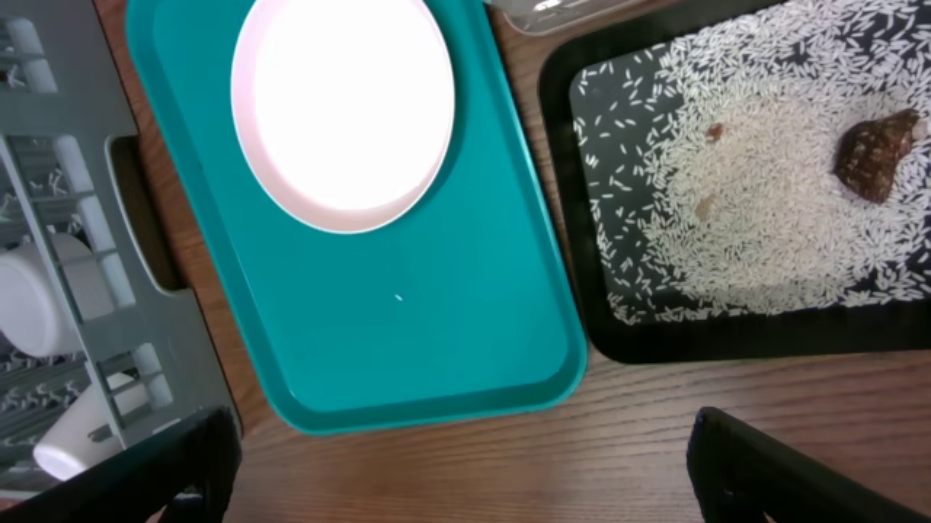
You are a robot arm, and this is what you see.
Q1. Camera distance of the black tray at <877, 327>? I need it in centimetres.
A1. 25.2

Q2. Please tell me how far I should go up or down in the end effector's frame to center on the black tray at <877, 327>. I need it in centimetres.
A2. down by 6.7

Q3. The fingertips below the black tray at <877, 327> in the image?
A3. yes

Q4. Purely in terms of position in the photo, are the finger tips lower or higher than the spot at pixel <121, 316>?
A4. lower

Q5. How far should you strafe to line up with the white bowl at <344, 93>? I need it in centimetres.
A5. left by 8.8

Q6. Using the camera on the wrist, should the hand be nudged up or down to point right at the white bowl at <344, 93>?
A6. up

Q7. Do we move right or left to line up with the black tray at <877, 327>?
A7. right

